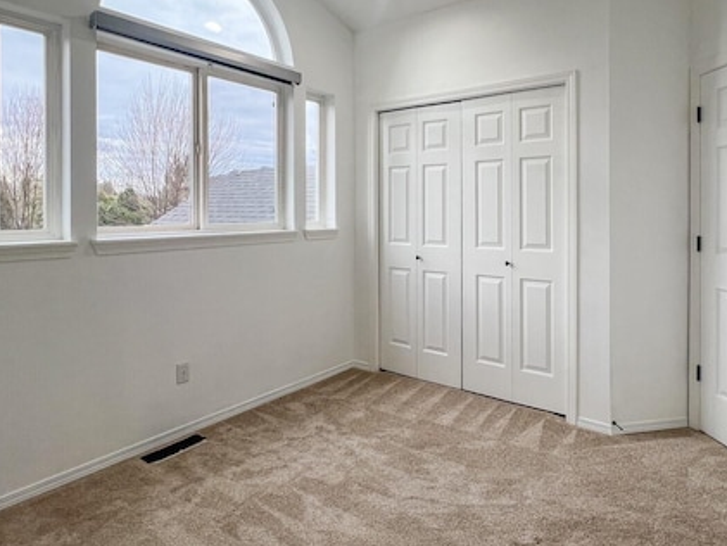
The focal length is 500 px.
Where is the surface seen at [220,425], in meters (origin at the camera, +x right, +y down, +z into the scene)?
(-0.80, 0.87, 3.22)

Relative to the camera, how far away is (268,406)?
3.46 m

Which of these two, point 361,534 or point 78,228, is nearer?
point 361,534

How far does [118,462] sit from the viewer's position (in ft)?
9.36

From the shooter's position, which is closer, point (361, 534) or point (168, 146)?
point (361, 534)

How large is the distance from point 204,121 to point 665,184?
2.75 metres

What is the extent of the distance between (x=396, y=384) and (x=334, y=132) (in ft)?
6.31

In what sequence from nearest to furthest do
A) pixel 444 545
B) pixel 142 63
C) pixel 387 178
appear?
pixel 444 545 → pixel 142 63 → pixel 387 178

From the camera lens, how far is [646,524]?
1.99 m

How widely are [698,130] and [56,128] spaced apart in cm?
332

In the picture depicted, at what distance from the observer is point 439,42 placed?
3306mm

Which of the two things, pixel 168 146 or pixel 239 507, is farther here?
pixel 168 146

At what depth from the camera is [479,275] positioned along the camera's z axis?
3.35 meters

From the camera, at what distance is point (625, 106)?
2546 mm

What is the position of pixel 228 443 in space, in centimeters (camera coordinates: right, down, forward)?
(-70, 90, 299)

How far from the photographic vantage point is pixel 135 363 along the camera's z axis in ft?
9.50

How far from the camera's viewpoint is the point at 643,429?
2.75 metres

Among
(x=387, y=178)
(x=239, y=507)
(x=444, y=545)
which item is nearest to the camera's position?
(x=444, y=545)

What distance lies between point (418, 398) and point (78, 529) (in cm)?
188

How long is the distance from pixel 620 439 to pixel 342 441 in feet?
5.00

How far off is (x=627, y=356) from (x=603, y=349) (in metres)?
0.14

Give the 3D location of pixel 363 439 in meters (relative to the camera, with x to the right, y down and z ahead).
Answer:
(0.03, 0.90, 2.90)

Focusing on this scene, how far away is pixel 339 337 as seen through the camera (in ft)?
13.2
